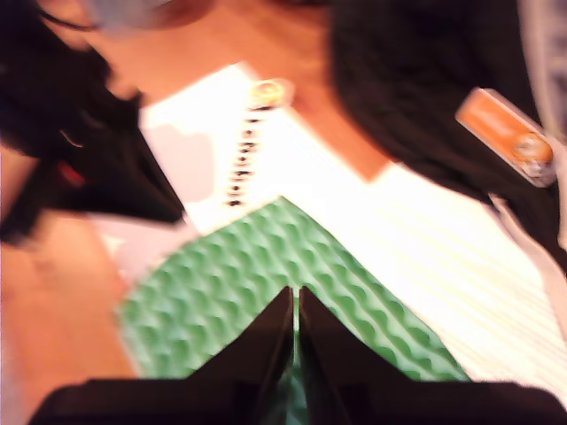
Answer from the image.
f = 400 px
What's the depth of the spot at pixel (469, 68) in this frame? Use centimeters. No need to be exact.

39 centimeters

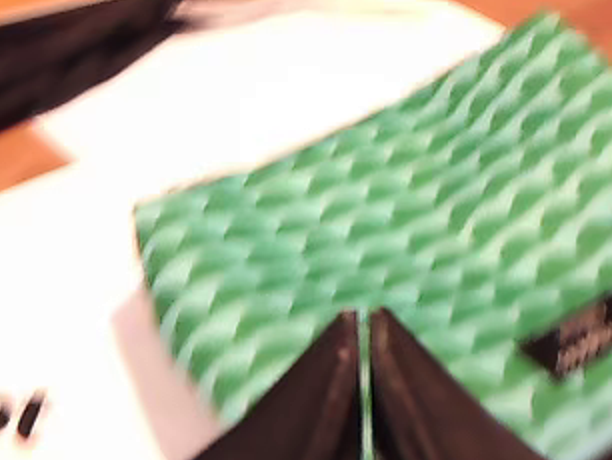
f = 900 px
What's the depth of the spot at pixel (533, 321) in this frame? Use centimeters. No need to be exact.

29 centimeters

